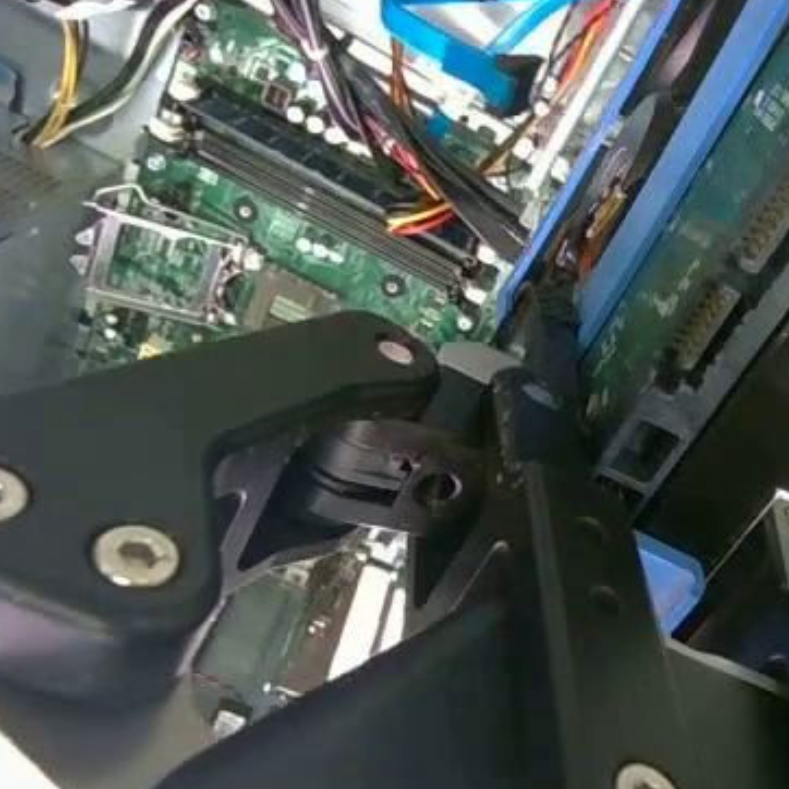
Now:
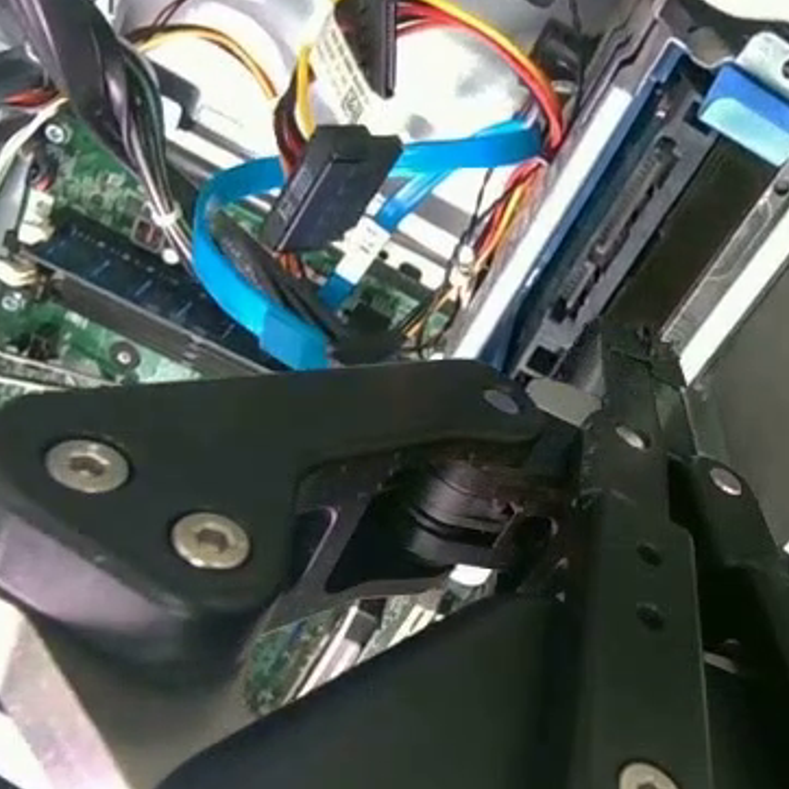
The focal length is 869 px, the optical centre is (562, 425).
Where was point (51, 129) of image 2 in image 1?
[200, 8]
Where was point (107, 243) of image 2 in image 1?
[241, 106]
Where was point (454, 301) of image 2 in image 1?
[533, 134]
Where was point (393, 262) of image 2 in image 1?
[472, 124]
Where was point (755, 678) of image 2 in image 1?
on the gripper
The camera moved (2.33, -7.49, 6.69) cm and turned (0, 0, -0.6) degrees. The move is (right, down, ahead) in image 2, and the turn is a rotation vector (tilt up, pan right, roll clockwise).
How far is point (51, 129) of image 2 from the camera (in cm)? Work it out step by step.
In image 1: (200, 8)
Lens distortion: too large to triangulate
Depth by eye ≈ 28.6 cm
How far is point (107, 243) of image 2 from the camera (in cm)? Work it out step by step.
In image 1: (241, 106)
Lens distortion: small
With the camera's turn undone = (241, 106) rotated by (0, 0, 0.6) degrees = (244, 103)
Shift in y = 103 - 243 = -140 px
Pixels from centre = 103 - 425 = -322 px
Depth = (focal length * move down - pixels from centre * move ahead) / shift = (869 * (-7.49) - (-322) * 6.69) / (-140) = (-6508.81 - (-2154.18)) / (-140) = -4354.63 / (-140) = 31.1 cm
